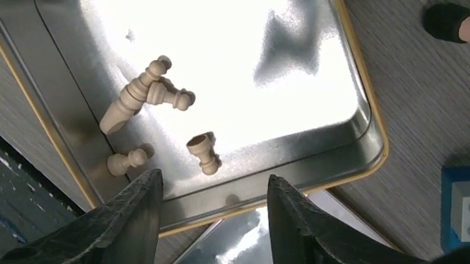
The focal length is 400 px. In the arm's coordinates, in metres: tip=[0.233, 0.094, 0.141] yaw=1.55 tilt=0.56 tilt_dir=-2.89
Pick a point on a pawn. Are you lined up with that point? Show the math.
Pawn: pixel (121, 163)
Spot straight below the gripper: (248, 98)
Offset right in the image ≈ -0.090 m
Offset up in the image ≈ -0.049 m
Image right, in the arm's axes = (cos(yaw), sin(yaw)) = (cos(1.55), sin(1.55)) = (0.021, 1.000)
Image up, in the arm's axes = (-sin(yaw), cos(yaw)) = (-1.000, 0.021)
Move = offset right × image right + offset up × image up = -0.090 × (0.021, 1.000) + (-0.049) × (-1.000, 0.021) = (0.047, -0.091) m
New position = tip + move = (0.233, 0.094) + (0.047, -0.091) = (0.280, 0.003) m
Length of the move = √(0.047² + (-0.091)²) = 0.102 m
Lined up (within 0.02 m)? 0.102 ≥ 0.02, so no
